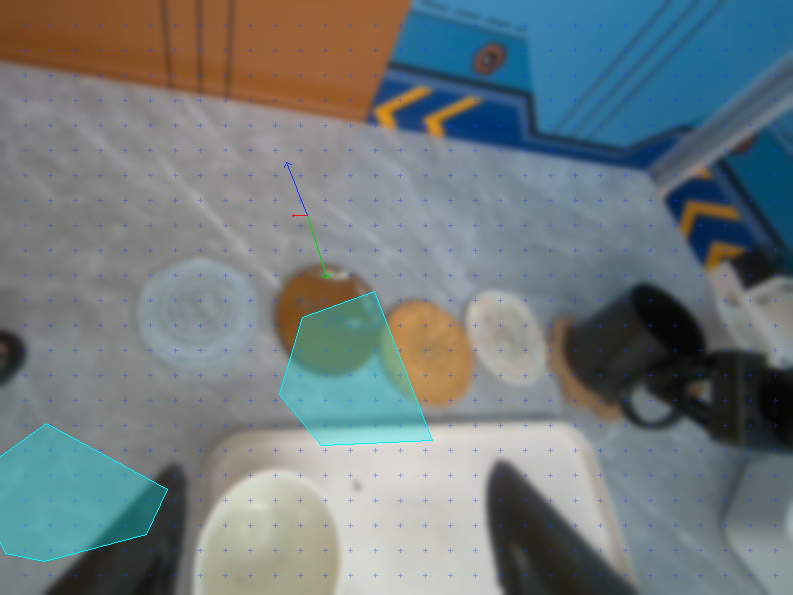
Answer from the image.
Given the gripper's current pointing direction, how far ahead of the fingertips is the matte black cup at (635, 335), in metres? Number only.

0.250

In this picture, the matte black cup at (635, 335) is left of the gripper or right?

right

